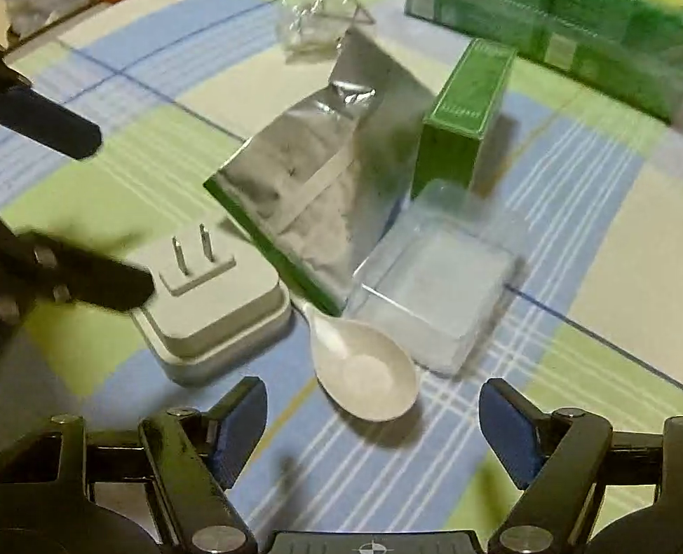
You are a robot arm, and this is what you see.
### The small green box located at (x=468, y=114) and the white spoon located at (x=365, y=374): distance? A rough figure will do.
Straight line: 5 in.

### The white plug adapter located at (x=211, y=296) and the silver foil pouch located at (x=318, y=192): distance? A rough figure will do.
Straight line: 3 in.

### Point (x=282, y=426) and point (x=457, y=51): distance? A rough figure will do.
Straight line: 13 in.

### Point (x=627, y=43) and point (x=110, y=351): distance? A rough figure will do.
Straight line: 16 in.

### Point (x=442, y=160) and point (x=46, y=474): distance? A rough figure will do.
Straight line: 9 in.

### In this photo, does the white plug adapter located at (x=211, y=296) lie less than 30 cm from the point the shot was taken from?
Yes.

